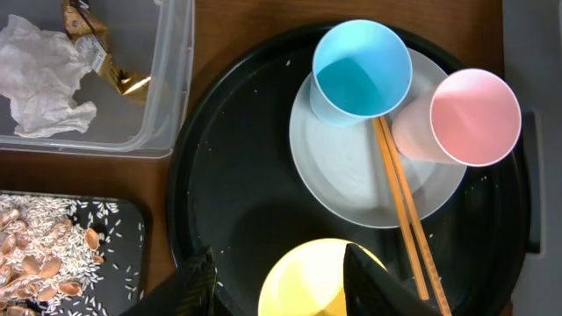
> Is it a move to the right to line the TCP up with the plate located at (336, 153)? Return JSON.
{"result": true}
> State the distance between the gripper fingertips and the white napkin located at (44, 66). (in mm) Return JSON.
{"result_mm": 288}
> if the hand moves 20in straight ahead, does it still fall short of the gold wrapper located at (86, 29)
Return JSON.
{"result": false}
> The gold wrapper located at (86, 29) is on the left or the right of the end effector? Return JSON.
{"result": "left"}
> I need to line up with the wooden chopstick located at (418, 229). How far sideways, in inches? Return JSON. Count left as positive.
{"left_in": -5.1}
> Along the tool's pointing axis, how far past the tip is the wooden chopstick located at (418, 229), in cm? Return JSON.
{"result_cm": 14.1}
